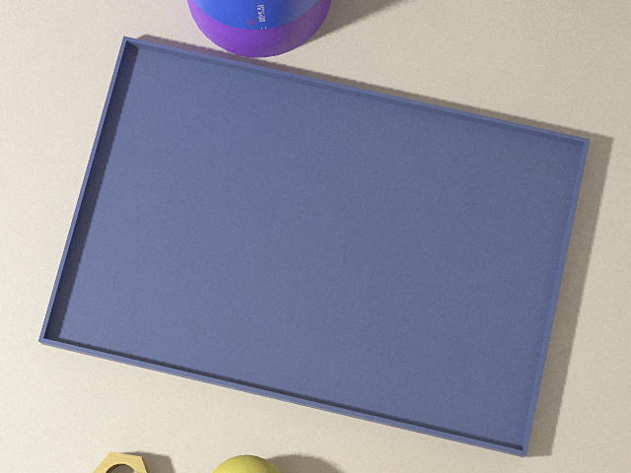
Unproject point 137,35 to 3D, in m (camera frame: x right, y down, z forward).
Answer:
(-0.092, -0.103, 0.723)

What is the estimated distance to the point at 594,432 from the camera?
678 mm

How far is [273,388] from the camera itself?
0.680 m

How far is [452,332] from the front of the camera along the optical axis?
26.99 inches

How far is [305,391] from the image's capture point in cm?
68.0

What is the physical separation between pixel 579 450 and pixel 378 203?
155 mm

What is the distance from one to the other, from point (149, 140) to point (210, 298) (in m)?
0.087

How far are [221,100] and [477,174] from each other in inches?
5.31

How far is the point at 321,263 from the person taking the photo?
0.694 m

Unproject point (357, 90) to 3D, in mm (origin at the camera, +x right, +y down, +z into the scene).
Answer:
(21, -73, 705)

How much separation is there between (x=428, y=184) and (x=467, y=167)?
0.022 meters

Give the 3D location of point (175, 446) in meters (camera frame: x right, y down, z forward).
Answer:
(-0.067, 0.102, 0.678)

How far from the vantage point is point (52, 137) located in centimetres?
71.2

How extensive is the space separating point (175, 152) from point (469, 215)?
15.0 centimetres

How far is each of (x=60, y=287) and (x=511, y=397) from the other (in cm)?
22.6

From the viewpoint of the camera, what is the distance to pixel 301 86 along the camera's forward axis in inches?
28.09

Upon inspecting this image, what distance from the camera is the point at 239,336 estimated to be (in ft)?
2.251

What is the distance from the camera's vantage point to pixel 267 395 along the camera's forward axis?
67.3 centimetres
